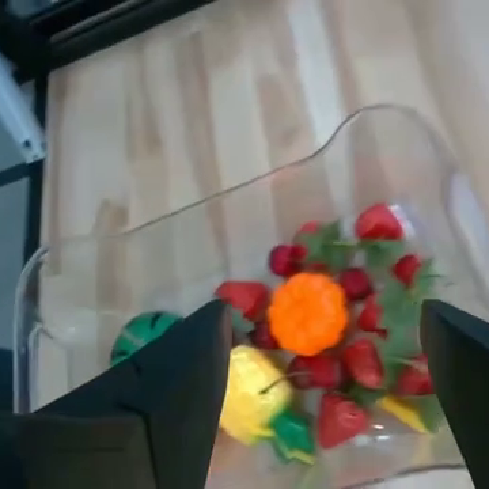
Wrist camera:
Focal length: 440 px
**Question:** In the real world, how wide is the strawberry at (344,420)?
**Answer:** 0.03 m.

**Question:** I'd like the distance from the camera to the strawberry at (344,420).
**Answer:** 0.25 m.

